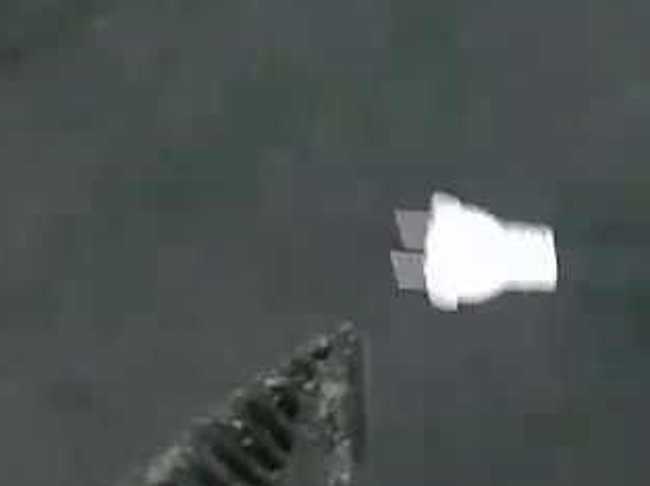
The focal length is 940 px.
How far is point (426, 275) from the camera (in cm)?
27.9
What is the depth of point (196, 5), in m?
0.244
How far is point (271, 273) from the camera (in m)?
0.265
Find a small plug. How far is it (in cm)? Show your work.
Location: (482, 258)
Edge pixels: (456, 310), (487, 213)
Apparent span = sqrt((487 - 456)^2 + (310 - 213)^2) = 102 px
Physical span: about 3.1 cm
Depth = focal length * physical span / apparent span = 940 * 3.1 / 102 = 28.6 cm
